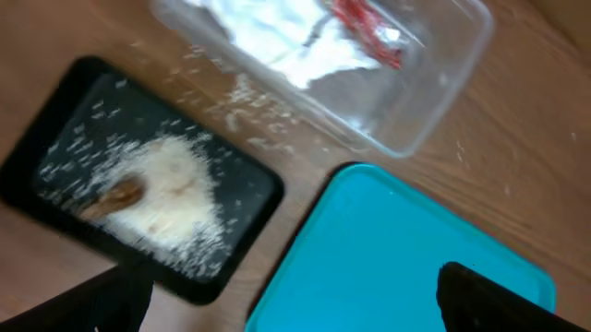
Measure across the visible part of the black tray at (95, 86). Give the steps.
Real size ~ 28.8 cm
Edges: (36, 119), (244, 254)
Size in the image = sqrt((244 - 36)**2 + (254 - 119)**2) = 248 px
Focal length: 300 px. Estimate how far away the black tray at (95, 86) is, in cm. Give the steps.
Depth = focal length * real size / size in the image = 300 * 28.8 / 248 = 34.8 cm
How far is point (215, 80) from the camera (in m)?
0.37
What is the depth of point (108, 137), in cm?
35.2
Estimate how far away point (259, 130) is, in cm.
38.3
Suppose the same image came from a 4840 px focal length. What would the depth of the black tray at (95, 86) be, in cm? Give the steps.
Depth = focal length * real size / size in the image = 4840 * 28.8 / 248 = 562.1 cm
